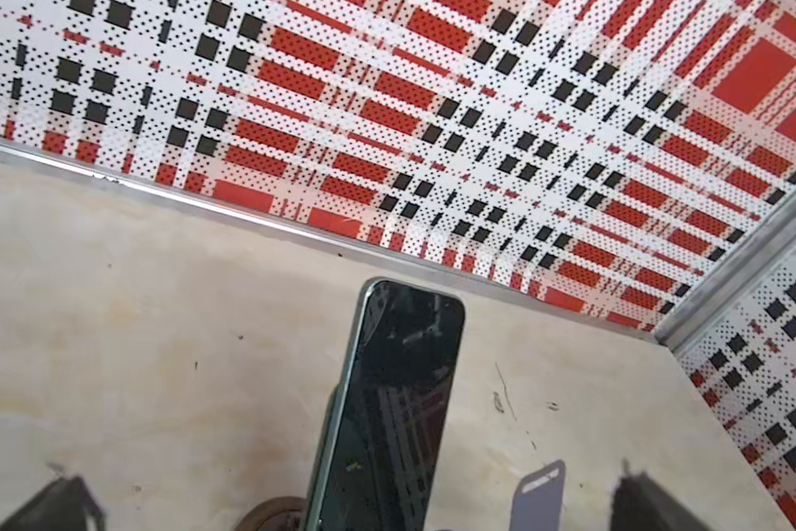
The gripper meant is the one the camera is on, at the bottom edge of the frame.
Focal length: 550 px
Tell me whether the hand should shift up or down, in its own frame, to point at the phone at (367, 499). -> down
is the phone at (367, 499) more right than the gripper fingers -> yes
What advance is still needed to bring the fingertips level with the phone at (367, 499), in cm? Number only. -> 12.7
